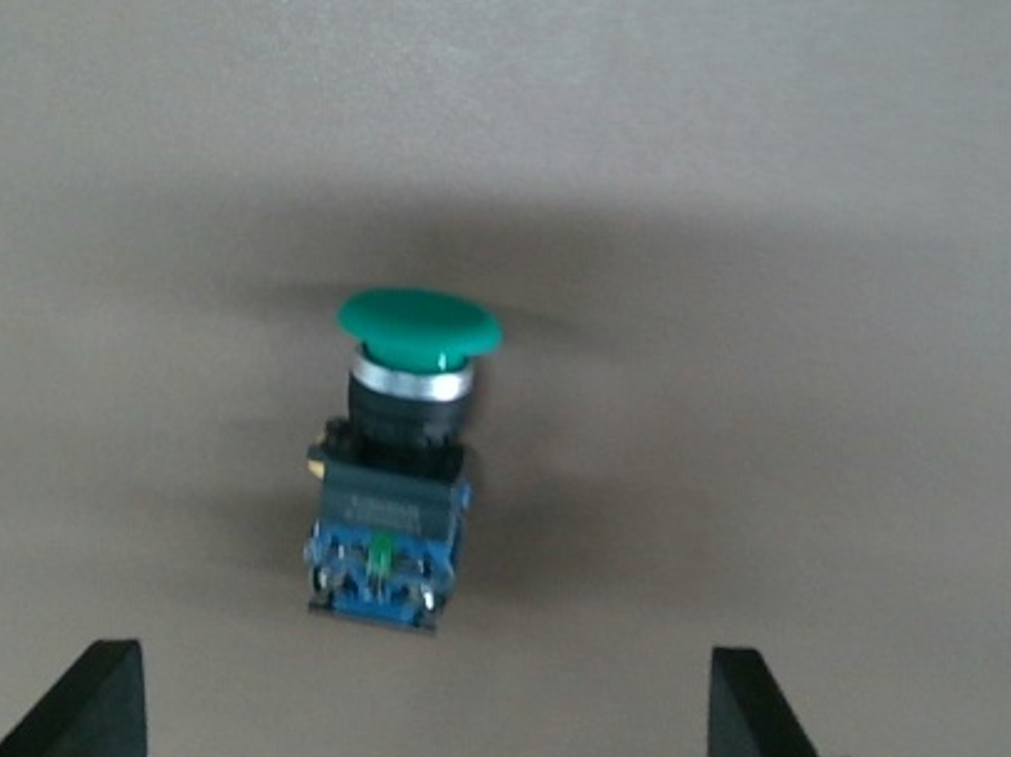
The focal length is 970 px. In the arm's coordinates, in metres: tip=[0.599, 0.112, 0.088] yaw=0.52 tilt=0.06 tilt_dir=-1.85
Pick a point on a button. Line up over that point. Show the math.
Button: pixel (402, 469)
Going straight down, the gripper lands at: (465, 518)
Gap right in the image ≈ -0.014 m
Gap up in the image ≈ 0.014 m
Image right, in the arm's axes = (cos(yaw), sin(yaw)) = (cos(0.52), sin(0.52)) = (0.868, 0.497)
Image up, in the arm's axes = (-sin(yaw), cos(yaw)) = (-0.497, 0.868)
Move = gap right × image right + gap up × image up = -0.014 × (0.868, 0.497) + 0.014 × (-0.497, 0.868) = (-0.019, 0.005) m
Goal = tip + move = (0.599, 0.112) + (-0.019, 0.005) = (0.580, 0.117) m
Length of the move = √((-0.019)² + 0.005²) = 0.01965 m
Lined up to begin with (within 0.02 m)? 0.01965 < 0.02, so yes
